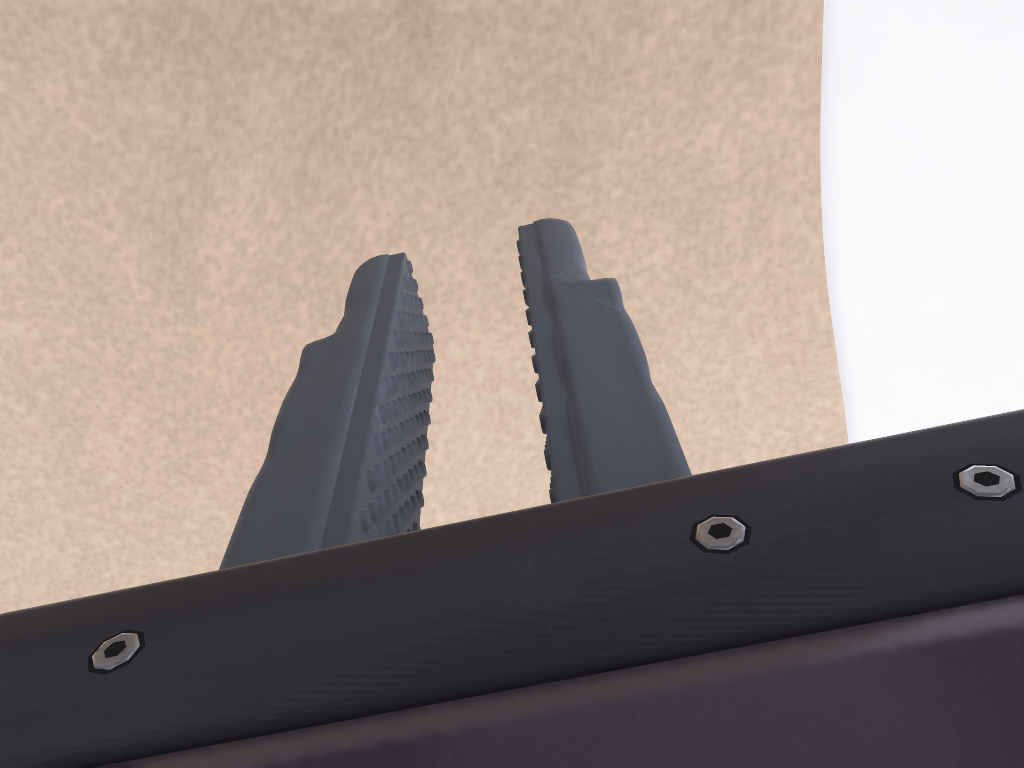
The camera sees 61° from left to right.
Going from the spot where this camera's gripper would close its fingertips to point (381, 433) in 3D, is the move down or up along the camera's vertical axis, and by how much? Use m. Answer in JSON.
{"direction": "down", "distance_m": 0.027}

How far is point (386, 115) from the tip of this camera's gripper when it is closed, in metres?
0.072

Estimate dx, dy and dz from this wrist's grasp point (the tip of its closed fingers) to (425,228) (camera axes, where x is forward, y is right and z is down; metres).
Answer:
(0.060, -0.016, -0.024)

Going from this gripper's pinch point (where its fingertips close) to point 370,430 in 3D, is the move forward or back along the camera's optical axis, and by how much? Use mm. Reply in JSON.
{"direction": "back", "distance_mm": 66}

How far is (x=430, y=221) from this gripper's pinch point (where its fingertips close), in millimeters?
66

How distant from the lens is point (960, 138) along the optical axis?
243mm

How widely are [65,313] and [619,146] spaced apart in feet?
0.539

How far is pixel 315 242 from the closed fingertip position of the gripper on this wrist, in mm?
78

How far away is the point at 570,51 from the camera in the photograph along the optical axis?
0.224 meters

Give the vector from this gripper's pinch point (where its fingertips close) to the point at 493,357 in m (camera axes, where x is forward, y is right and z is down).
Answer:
(0.080, 0.002, 0.012)

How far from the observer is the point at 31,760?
64 mm

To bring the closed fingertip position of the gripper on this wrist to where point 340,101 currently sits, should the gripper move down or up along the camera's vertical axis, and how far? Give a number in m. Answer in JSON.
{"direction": "up", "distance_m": 0.053}

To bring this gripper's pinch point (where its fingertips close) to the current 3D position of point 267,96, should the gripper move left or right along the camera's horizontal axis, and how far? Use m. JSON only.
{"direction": "left", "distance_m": 0.055}

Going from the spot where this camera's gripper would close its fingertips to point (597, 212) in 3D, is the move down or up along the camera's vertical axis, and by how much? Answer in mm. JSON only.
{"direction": "up", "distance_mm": 28}

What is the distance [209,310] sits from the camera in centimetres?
25.0

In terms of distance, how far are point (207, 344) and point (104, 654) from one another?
0.196 m

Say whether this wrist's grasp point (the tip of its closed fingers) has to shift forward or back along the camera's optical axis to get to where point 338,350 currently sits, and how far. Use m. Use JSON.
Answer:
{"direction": "back", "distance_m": 0.043}

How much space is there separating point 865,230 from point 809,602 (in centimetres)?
21.9

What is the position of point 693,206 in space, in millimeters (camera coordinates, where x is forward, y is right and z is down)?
(245, 51, -50)

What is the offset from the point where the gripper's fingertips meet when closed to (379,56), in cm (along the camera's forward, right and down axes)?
(3.7, -2.6, -6.3)
